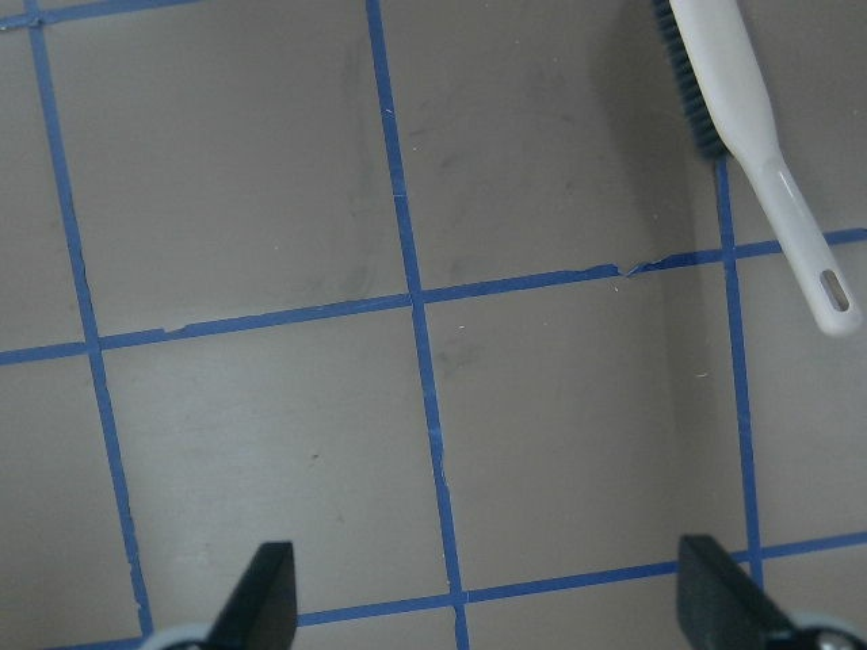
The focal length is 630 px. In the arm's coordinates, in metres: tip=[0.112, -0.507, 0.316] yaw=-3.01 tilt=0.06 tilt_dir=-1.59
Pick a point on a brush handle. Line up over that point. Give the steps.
Brush handle: pixel (817, 271)
Where the gripper would land: (450, 385)
Gap right in the picture ≈ 0.232 m
Gap up in the picture ≈ 0.079 m
Picture right, in the arm's axes = (cos(yaw), sin(yaw)) = (cos(-3.01), sin(-3.01)) = (-0.991, -0.131)
Picture up, in the arm's axes = (-sin(yaw), cos(yaw)) = (0.131, -0.991)
Move = gap right · picture right + gap up · picture up = 0.232 · (-0.991, -0.131) + 0.079 · (0.131, -0.991) = (-0.220, -0.109) m
New position = tip + move = (0.112, -0.507) + (-0.220, -0.109) = (-0.108, -0.616) m
Length of the move = √((-0.220)² + (-0.109)²) = 0.246 m
Already lined up (within 0.02 m)? 0.246 ≥ 0.02, so no
